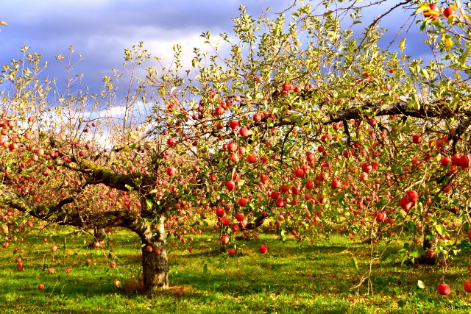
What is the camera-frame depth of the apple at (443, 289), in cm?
352.7
